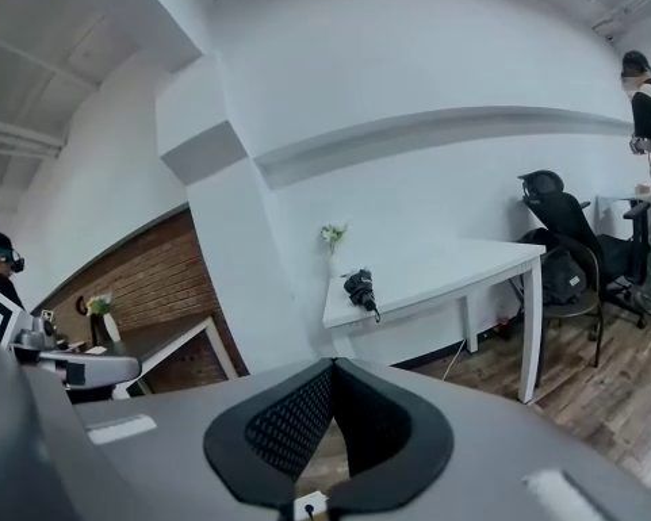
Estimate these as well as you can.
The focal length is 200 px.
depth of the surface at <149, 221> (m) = 1.07
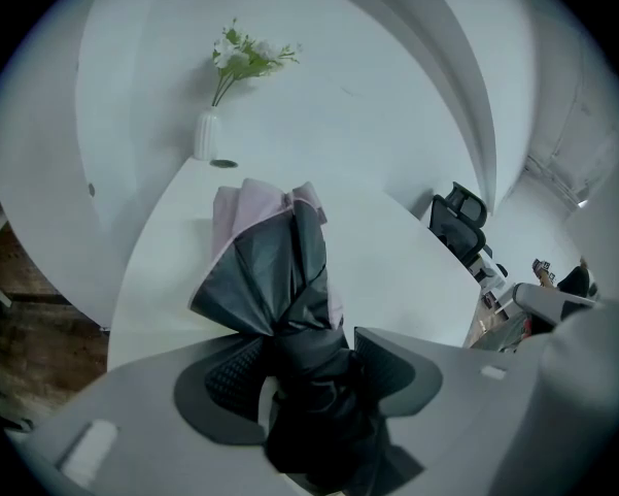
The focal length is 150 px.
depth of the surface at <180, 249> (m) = 0.13
